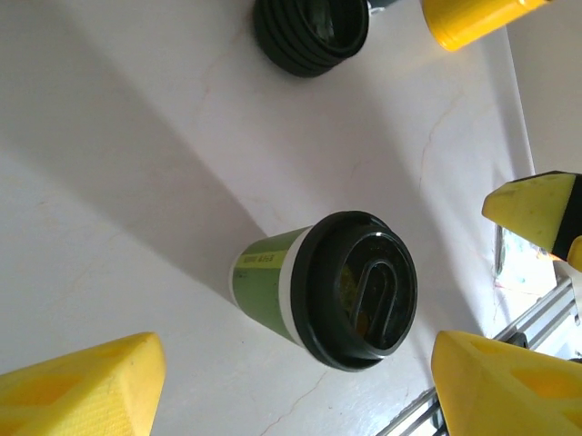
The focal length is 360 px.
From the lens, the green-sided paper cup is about 18 cm away.
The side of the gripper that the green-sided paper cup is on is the right.
